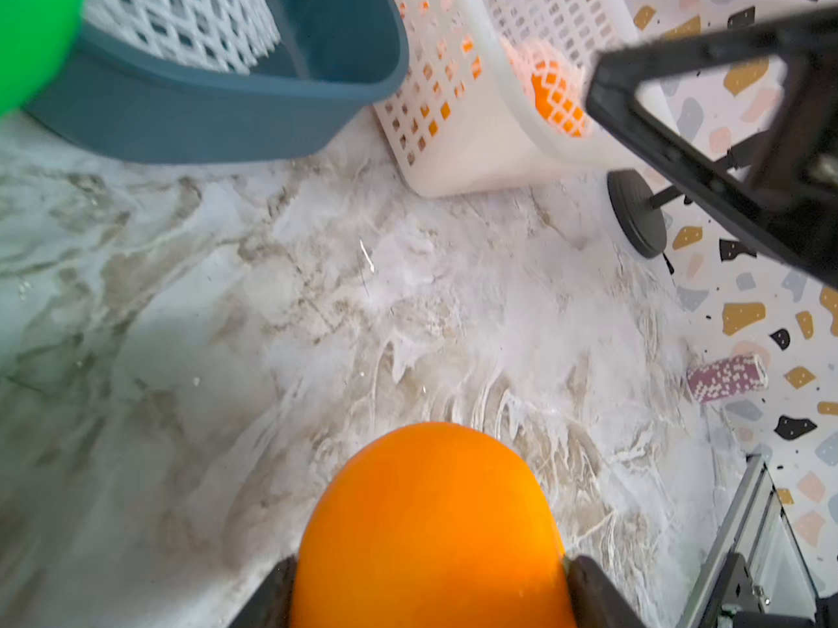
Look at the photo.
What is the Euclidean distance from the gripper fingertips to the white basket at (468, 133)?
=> 18.7 cm
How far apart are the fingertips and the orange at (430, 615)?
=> 2.2 cm
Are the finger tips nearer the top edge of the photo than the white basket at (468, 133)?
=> no
